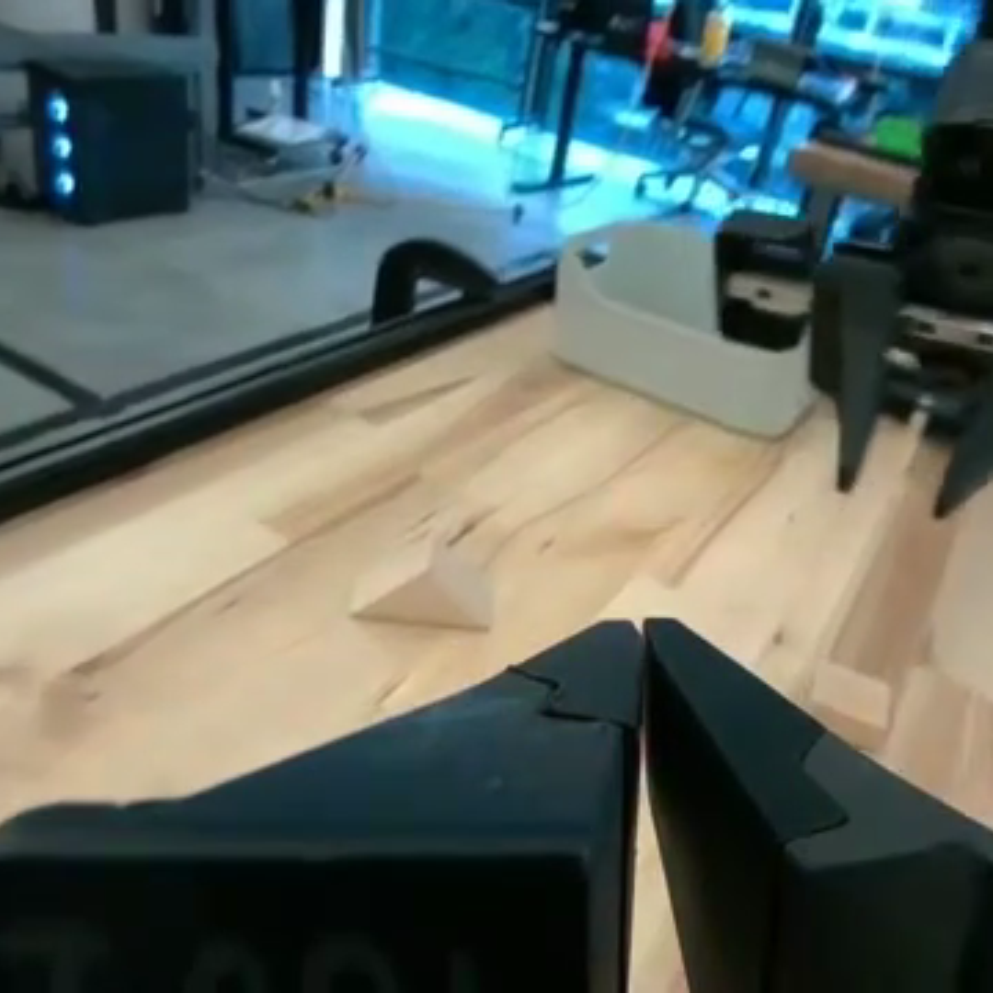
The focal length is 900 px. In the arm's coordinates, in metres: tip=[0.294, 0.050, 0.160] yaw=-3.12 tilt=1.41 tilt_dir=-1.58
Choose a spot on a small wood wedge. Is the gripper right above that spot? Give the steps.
Small wood wedge: at (439, 586)
Spot straight below the gripper: below the picture
Gap right in the picture ≈ -0.029 m
Gap up in the picture ≈ 0.216 m
Picture right, in the arm's axes = (cos(yaw), sin(yaw)) = (cos(-3.12), sin(-3.12)) = (-1.000, -0.022)
Picture up, in the arm's axes = (-sin(yaw), cos(yaw)) = (0.022, -1.000)
Move = gap right × picture right + gap up × picture up = -0.029 × (-1.000, -0.022) + 0.216 × (0.022, -1.000) = (0.034, -0.215) m
New position = tip + move = (0.294, 0.050) + (0.034, -0.215) = (0.328, -0.165) m
Distance to move = √(0.034² + (-0.215)²) = 0.218 m
Lined up (within 0.02 m)? 0.218 ≥ 0.02, so no
